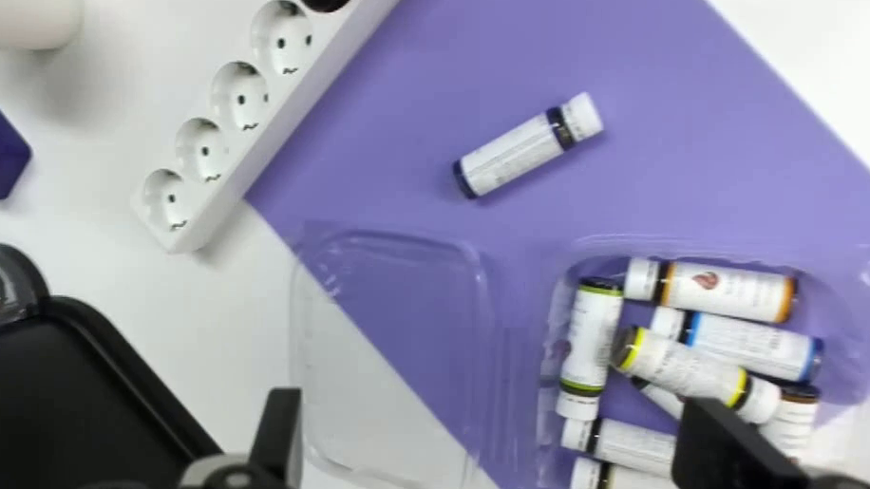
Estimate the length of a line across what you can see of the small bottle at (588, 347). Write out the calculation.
Real size: about 7.8 cm
Opposite edges: (575, 418), (602, 279)
Apparent size = sqrt((602 - 575)^2 + (418 - 279)^2) = 142 px
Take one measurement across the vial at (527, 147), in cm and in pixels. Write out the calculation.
Real size: about 7.8 cm
Opposite edges: (459, 185), (596, 109)
Apparent size = sqrt((596 - 459)^2 + (185 - 109)^2) = 157 px
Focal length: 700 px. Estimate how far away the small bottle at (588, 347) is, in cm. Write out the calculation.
Depth = focal length * real size / apparent size = 700 * 7.8 / 142 = 38.5 cm
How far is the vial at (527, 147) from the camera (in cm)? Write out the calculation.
Depth = focal length * real size / apparent size = 700 * 7.8 / 157 = 34.8 cm
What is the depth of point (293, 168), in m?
0.447
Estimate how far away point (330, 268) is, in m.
0.456
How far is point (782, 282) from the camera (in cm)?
33.9
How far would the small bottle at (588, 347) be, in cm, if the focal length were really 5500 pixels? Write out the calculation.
Depth = focal length * real size / apparent size = 5500 * 7.8 / 142 = 302.1 cm
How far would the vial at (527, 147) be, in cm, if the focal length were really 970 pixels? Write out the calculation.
Depth = focal length * real size / apparent size = 970 * 7.8 / 157 = 48.2 cm
